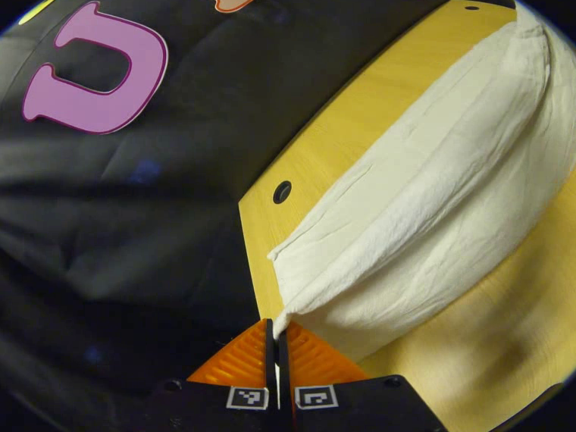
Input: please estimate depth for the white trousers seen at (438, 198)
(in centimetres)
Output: 12.0
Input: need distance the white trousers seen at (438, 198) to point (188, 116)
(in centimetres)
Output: 44.7
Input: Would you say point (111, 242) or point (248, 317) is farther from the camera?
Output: point (248, 317)
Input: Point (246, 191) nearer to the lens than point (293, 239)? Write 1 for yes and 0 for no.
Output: 0
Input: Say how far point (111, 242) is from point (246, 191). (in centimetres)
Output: 37.3
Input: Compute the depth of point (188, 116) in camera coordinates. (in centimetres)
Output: 40.3
